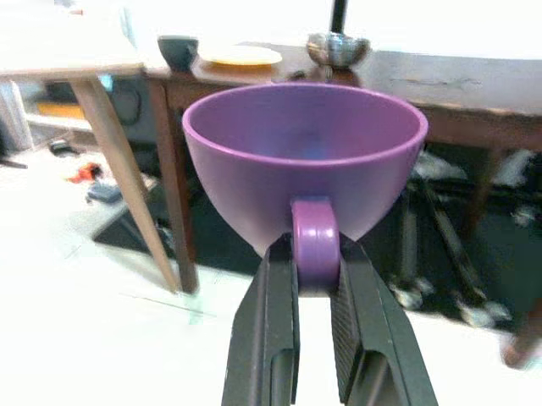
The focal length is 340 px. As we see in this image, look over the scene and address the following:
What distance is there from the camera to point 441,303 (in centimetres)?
96.1

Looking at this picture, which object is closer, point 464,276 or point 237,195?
point 237,195

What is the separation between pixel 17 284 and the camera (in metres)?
1.049

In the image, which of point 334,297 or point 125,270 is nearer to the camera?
point 334,297

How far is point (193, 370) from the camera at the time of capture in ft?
2.665

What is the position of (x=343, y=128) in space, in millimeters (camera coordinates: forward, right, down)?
(178, 38, -37)

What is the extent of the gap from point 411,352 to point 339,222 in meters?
0.051

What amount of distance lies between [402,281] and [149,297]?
0.734 metres

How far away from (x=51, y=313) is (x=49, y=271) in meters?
0.200

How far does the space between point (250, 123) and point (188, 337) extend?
848 millimetres

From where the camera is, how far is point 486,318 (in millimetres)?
918

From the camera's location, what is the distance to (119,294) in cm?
101.7

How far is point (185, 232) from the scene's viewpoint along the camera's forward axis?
90.6cm

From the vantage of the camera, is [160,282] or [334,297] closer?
[334,297]

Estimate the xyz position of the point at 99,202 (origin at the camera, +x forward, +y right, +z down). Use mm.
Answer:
(1446, -725, 15)

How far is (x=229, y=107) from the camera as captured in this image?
164 millimetres

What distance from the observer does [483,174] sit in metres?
1.278
